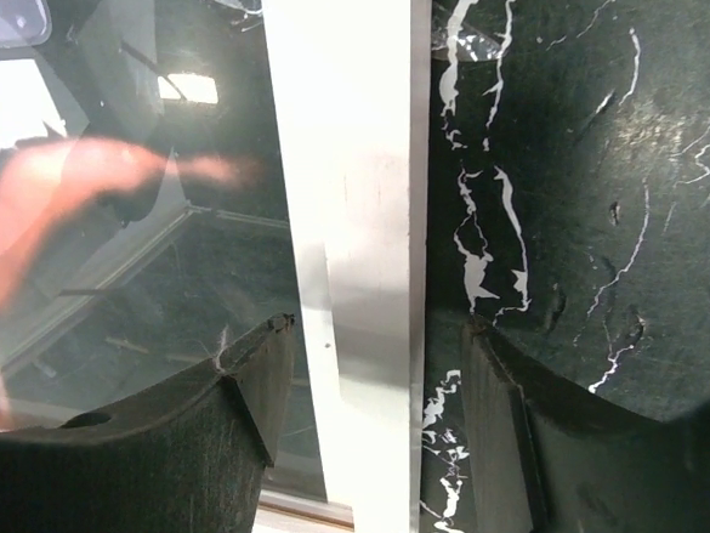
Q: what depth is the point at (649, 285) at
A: Around 5.2in.
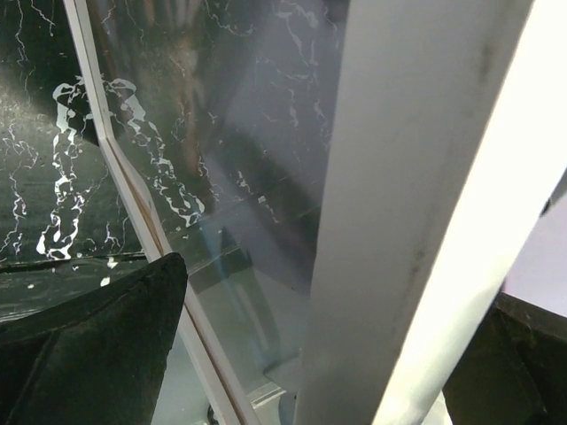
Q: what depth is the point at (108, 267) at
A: Around 21.4in.
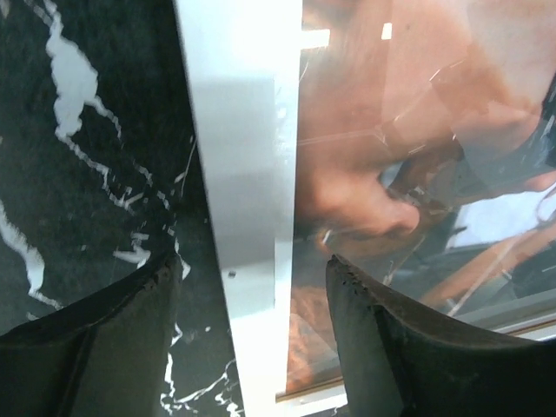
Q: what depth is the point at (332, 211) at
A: Around 6.1in.
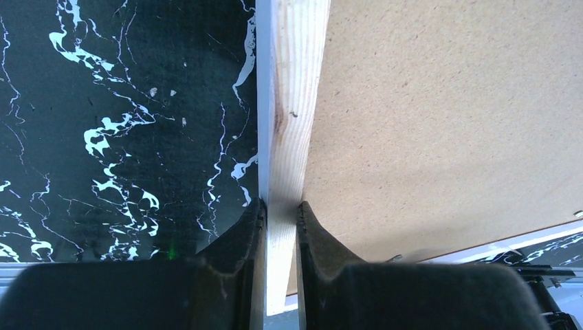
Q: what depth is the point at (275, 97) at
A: Around 3.9in.
